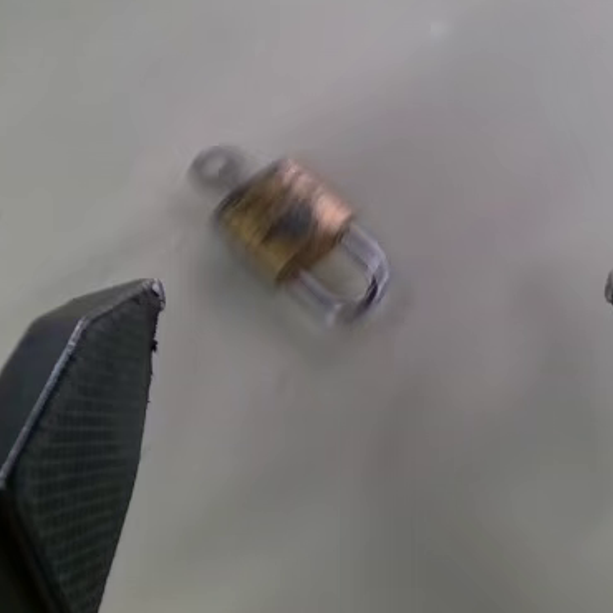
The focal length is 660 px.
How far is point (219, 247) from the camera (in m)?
0.15
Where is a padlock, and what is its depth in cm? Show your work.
Pixel: (279, 212)
Endpoints: (253, 265), (329, 188)
Size in the image = sqrt((329 - 253)^2 + (265 - 188)^2) = 108 px
True size: about 2.5 cm
Distance from the camera = focal length * true size / size in the image = 660 * 2.5 / 108 = 15.3 cm
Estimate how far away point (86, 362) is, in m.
0.07
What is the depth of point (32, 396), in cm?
6.5
